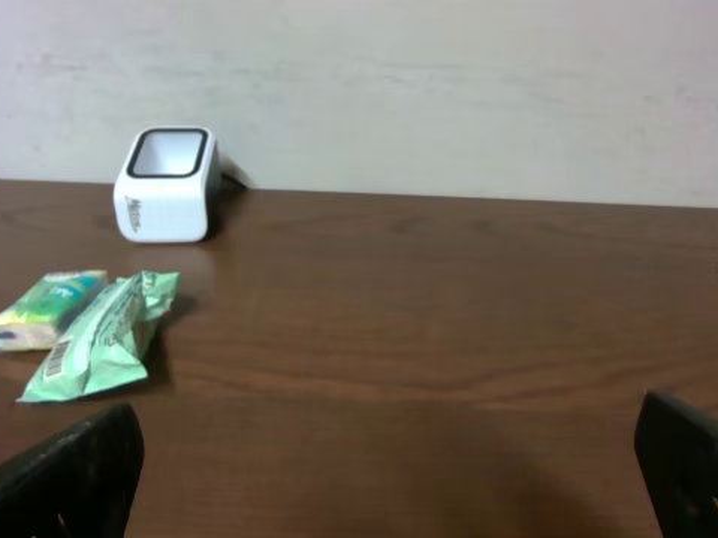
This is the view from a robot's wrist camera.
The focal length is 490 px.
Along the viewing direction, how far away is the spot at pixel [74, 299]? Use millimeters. Estimated at 357 millimeters.
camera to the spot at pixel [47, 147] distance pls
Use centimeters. Depth: 60.9 centimeters.
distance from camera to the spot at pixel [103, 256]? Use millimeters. That's 474 millimeters.
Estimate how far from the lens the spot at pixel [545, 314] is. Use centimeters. 39.1 centimeters from the camera.
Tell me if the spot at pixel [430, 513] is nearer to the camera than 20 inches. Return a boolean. true
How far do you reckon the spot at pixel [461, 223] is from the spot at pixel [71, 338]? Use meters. roughly 0.379 meters
